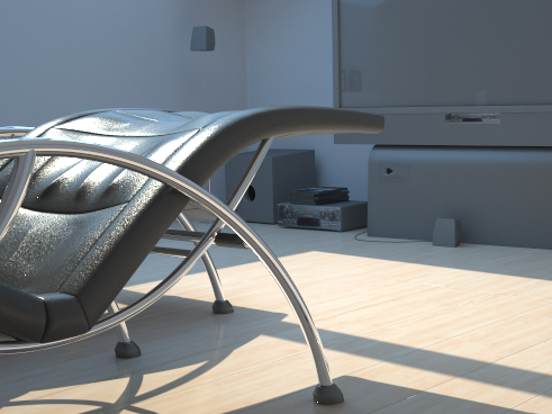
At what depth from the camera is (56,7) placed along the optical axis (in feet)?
18.3

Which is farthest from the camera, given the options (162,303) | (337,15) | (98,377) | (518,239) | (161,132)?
(337,15)

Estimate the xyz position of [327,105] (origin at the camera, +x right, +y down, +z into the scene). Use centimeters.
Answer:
(32, -63, 624)

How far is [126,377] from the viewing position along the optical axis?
2.69 meters

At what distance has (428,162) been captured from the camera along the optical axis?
5.14 meters

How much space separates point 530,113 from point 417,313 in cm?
179

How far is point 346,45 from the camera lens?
5.43 m

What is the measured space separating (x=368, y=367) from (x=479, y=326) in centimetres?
61

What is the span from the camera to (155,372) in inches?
107

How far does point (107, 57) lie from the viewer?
584cm

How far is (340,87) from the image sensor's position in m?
5.48

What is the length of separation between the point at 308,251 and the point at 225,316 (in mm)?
1517

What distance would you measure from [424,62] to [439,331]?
2337mm

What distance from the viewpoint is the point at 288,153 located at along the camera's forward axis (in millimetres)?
6104

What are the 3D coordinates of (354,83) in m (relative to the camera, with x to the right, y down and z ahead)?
(0.43, -0.66, 5.42)

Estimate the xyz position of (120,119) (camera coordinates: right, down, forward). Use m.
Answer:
(-0.39, -0.22, 2.57)

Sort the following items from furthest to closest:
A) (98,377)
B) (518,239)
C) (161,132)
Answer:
1. (518,239)
2. (98,377)
3. (161,132)

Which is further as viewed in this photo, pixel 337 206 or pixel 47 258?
pixel 337 206

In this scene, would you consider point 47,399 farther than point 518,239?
No

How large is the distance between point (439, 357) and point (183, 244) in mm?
2636

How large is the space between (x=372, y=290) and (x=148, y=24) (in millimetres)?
2866

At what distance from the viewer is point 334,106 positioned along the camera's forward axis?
5494 mm

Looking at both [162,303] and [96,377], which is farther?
[162,303]
